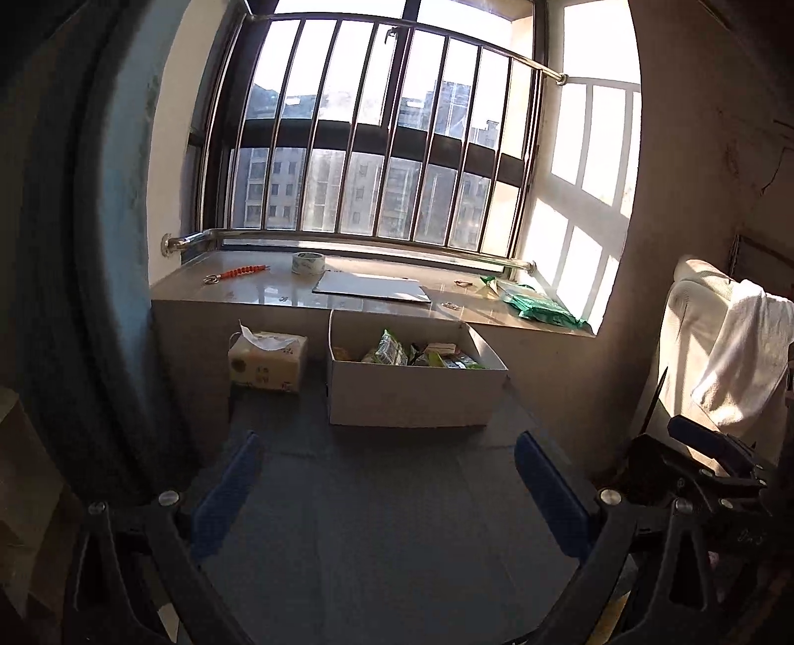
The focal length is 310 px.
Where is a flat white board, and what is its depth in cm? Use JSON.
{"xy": [372, 288], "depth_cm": 75.4}
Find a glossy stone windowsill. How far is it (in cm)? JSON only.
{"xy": [238, 293], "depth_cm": 61.5}
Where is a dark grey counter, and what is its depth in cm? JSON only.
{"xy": [377, 521], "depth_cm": 32.5}
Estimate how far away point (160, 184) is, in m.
0.523
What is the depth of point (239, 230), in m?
0.885
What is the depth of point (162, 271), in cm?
64.7
